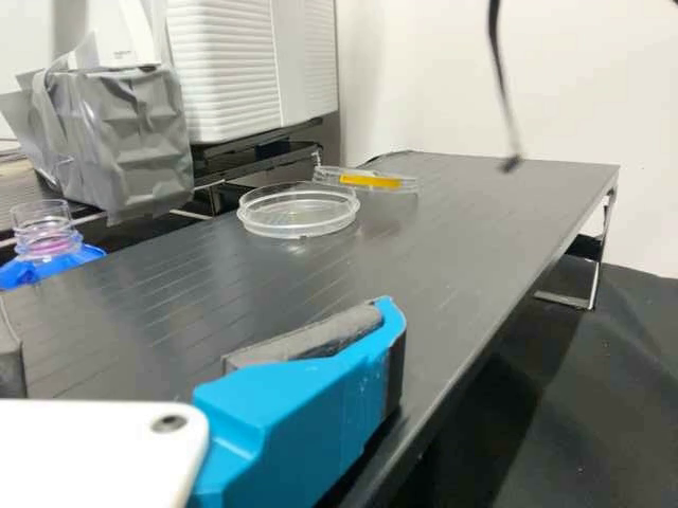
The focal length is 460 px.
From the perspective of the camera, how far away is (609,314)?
0.512m

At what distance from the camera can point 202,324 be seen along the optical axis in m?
0.225

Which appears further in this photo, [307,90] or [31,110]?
[307,90]

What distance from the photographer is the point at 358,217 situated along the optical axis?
0.375 metres

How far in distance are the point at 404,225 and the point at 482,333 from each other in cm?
15.6

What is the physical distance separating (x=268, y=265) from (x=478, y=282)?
127 millimetres

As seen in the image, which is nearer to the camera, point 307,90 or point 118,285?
point 118,285

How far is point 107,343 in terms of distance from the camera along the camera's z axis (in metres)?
0.214

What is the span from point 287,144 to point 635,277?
0.515 meters

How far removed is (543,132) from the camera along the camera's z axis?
644 mm

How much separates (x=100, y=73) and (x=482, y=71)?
0.498m

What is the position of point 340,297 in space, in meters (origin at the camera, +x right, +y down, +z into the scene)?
(0.001, 0.023, 0.244)

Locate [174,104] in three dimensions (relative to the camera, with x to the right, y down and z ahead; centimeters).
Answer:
(-15.6, -14.3, 44.2)

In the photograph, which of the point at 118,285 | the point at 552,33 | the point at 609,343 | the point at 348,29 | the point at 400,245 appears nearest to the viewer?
the point at 118,285

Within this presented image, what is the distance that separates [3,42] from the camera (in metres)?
0.536

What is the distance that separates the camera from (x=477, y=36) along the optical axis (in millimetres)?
648

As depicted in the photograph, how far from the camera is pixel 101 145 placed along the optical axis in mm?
395

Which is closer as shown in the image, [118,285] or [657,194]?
[118,285]

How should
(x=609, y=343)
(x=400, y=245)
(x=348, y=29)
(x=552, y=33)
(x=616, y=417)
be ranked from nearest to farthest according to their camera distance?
(x=400, y=245), (x=616, y=417), (x=609, y=343), (x=552, y=33), (x=348, y=29)

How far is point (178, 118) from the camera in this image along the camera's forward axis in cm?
44.9

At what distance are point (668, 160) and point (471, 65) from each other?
28.2 centimetres

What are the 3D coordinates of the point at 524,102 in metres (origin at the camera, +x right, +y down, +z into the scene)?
(0.257, -0.211, 0.644)

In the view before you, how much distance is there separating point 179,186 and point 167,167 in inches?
0.95
